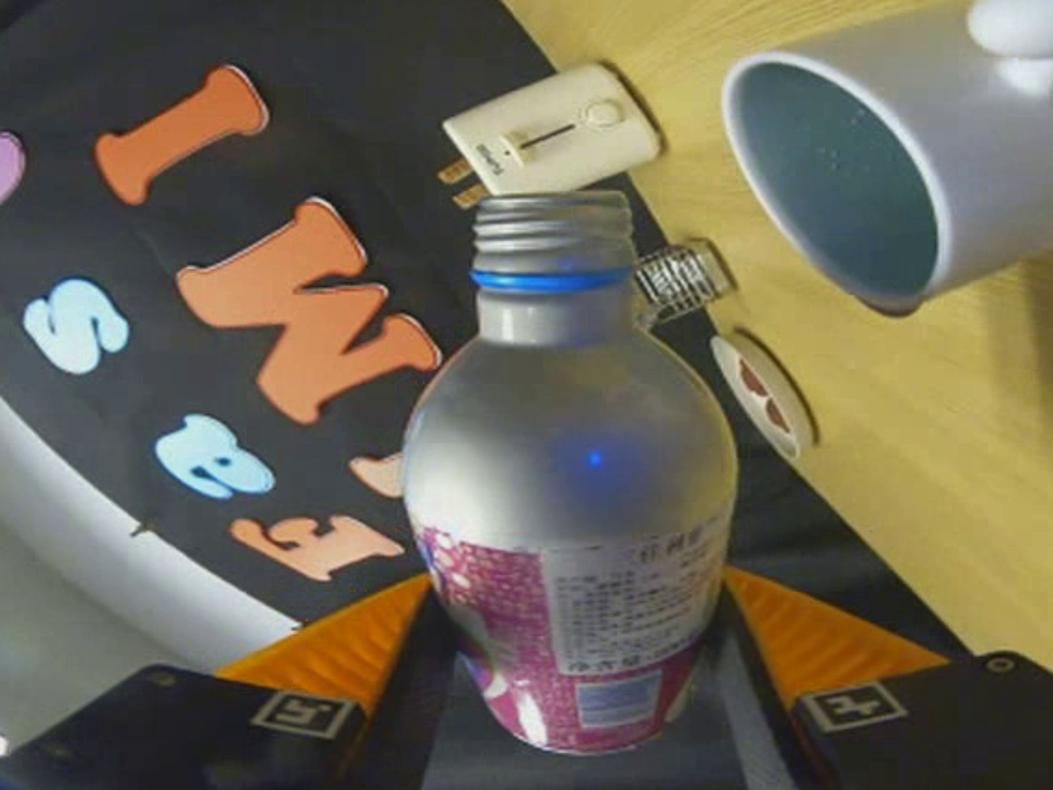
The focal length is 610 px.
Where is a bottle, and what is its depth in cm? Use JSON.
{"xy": [571, 466], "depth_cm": 9.6}
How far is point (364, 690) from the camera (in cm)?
8.9
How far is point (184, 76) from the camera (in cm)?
66.9
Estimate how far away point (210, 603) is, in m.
1.413
